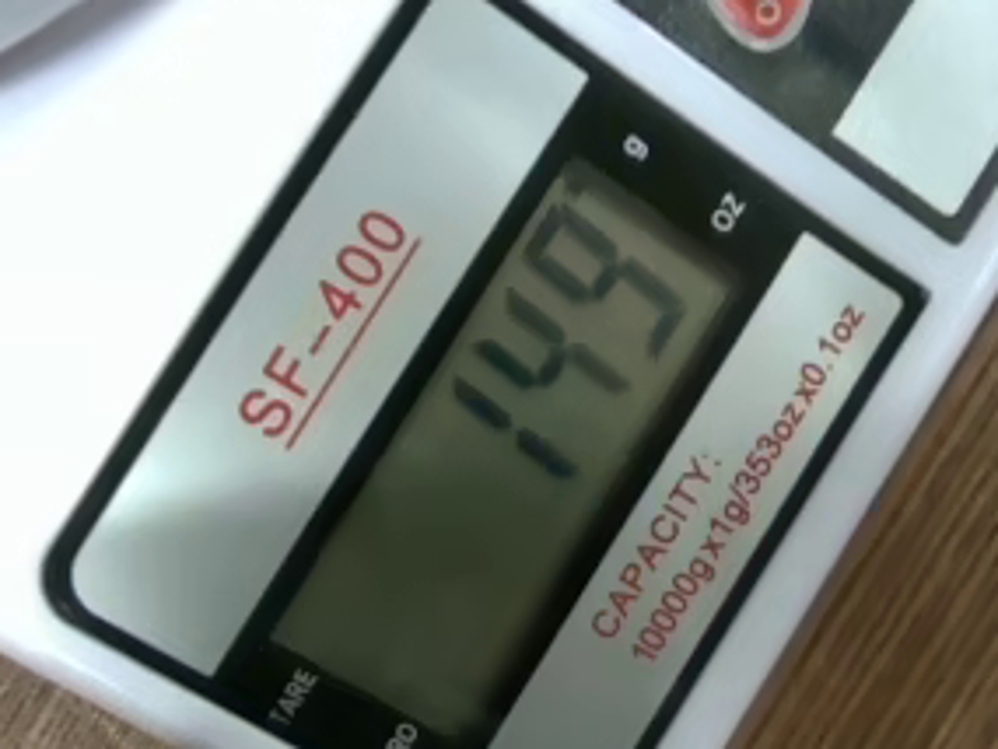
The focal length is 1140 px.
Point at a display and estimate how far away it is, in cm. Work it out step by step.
Position in the image: (425, 600)
Endpoints: (368, 696), (664, 221)
Apparent span = sqrt((664 - 368)**2 + (696 - 221)**2) = 560 px
Actual span ~ 5.1 cm
Distance = focal length * actual span / apparent span = 1140 * 5.1 / 560 = 10.4 cm
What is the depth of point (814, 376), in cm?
10.9
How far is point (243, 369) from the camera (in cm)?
9.9
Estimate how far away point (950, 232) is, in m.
0.11
